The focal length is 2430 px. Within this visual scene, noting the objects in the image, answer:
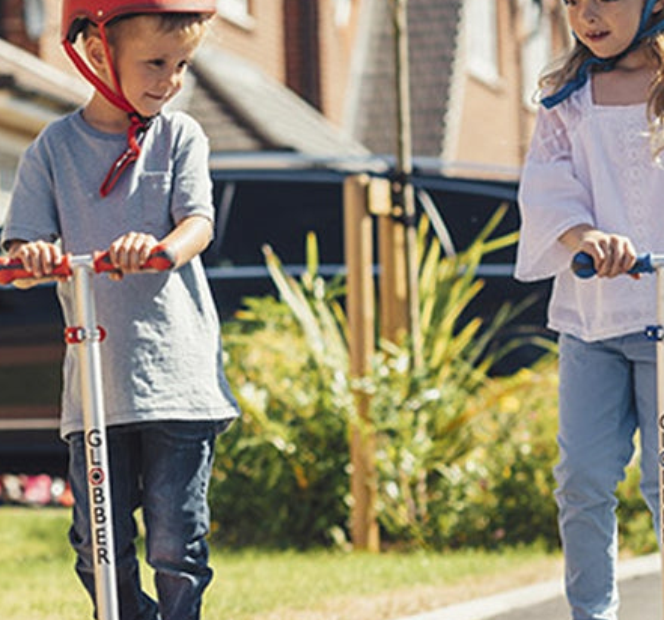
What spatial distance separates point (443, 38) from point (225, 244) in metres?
18.9

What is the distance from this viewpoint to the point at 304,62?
2963cm

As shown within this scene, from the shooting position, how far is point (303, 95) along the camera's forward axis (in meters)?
29.8

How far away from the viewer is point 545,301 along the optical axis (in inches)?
458

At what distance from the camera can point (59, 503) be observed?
12924mm

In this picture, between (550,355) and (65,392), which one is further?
(550,355)

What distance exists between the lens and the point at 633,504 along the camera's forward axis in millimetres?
10671

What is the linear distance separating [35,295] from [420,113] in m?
18.7

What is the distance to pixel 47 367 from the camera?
495 inches

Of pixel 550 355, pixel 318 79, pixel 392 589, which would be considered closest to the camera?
pixel 392 589

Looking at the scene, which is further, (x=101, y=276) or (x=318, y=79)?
(x=318, y=79)

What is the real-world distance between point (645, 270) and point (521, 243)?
1.39 feet

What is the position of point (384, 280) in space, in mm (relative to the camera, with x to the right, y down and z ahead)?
(237, -132, 10941)

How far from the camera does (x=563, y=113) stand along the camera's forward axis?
5.80 metres

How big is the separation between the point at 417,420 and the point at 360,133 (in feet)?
67.5

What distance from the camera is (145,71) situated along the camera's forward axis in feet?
18.2

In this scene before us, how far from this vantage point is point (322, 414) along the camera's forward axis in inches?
418

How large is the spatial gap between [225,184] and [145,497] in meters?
7.54

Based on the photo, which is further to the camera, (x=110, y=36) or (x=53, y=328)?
(x=53, y=328)

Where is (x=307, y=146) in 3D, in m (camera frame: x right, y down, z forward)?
(-0.24, -1.60, 23.82)

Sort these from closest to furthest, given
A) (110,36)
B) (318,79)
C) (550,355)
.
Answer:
(110,36)
(550,355)
(318,79)

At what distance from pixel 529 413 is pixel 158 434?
539 centimetres

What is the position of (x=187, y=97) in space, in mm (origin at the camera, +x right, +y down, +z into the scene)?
(-1414, -2083, 23714)
